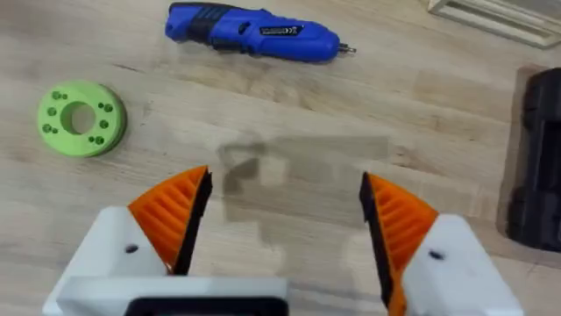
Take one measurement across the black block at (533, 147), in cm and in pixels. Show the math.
Physical size ~ 22.9 cm
Opposite edges: (533, 76), (533, 247)
Size in pixels = 247 - 76 = 171 px
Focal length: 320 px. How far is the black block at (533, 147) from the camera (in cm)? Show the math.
Distance from the camera = focal length * physical size / size in pixels = 320 * 22.9 / 171 = 42.9 cm
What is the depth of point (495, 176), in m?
0.45
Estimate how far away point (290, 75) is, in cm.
41.7
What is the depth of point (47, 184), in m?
0.38
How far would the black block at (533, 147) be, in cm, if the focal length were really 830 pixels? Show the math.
Distance from the camera = focal length * physical size / size in pixels = 830 * 22.9 / 171 = 111.2 cm
